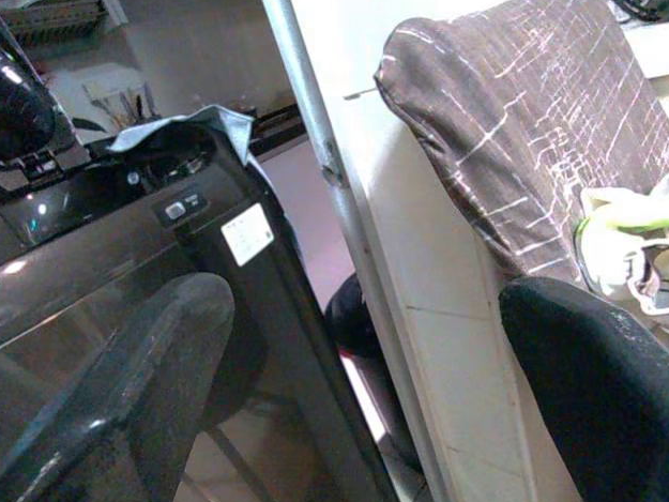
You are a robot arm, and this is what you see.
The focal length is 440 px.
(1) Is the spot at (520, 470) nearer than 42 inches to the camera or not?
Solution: yes
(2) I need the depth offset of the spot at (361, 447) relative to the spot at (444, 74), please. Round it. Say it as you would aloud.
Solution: fourteen inches
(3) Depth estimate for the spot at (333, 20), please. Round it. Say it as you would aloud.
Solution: seventeen inches
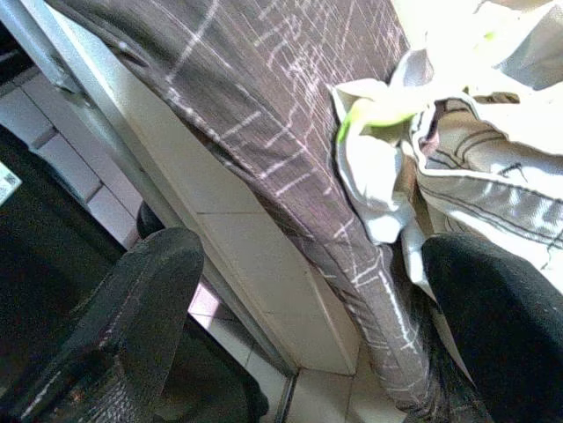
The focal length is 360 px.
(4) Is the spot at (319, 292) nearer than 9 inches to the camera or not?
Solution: no
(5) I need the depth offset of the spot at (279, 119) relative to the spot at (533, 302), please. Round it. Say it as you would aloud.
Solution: five inches
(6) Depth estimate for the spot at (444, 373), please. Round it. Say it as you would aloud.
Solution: thirteen inches
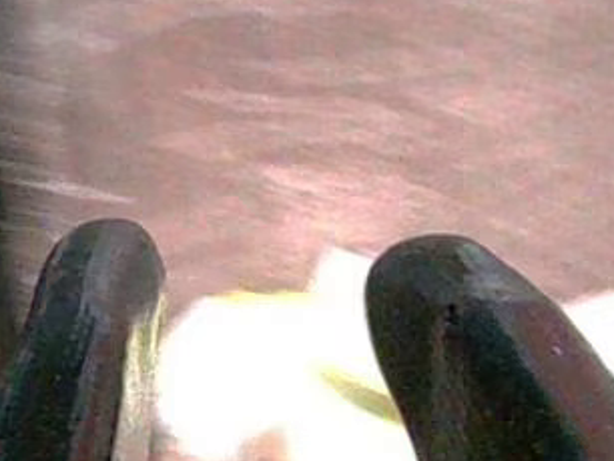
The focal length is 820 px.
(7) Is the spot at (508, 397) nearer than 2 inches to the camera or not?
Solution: no
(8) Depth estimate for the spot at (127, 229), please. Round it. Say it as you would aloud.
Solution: four inches
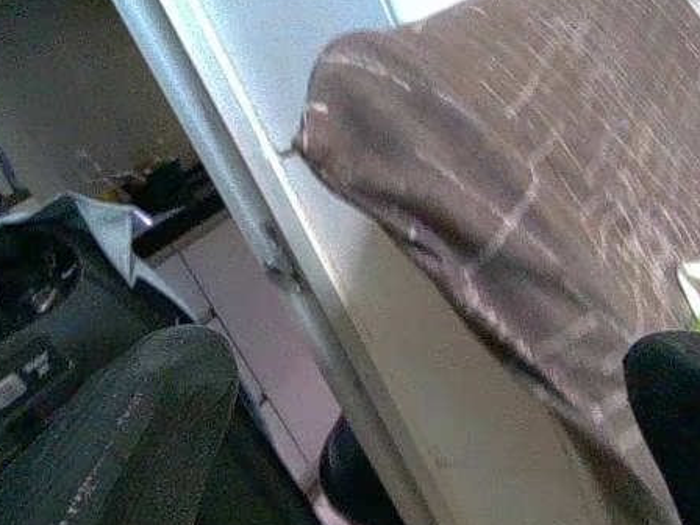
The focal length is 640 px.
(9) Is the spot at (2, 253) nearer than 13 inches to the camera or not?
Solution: no
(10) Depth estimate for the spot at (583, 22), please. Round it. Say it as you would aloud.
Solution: thirteen inches
